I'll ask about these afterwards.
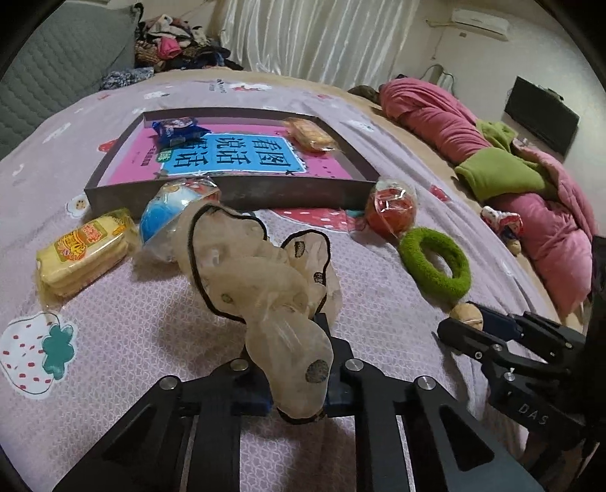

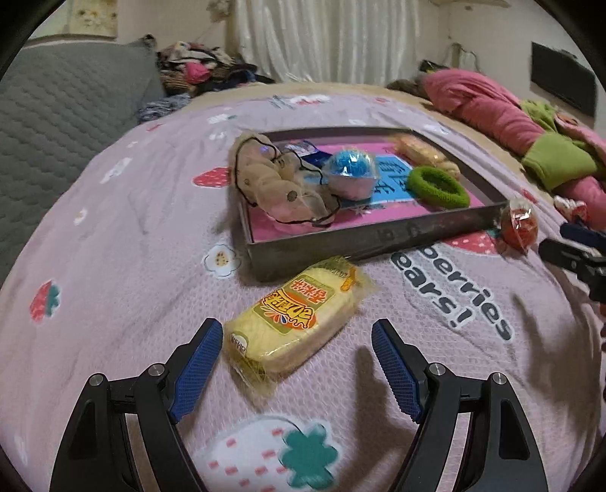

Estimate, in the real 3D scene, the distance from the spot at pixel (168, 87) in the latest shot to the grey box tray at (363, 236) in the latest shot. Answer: 66.3 in
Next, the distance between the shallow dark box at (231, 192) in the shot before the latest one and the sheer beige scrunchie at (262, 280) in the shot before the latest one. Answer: 5.2 in
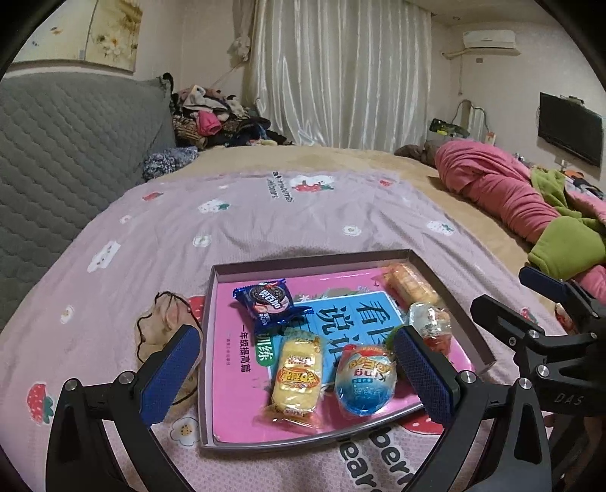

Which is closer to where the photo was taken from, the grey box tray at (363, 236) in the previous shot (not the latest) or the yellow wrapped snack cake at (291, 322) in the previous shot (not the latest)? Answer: the yellow wrapped snack cake
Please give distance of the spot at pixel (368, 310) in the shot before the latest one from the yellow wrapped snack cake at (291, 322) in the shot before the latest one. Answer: 2.3 in
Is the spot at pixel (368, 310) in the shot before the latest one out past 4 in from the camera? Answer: yep
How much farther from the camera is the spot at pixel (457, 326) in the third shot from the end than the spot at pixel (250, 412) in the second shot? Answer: 1.2 in
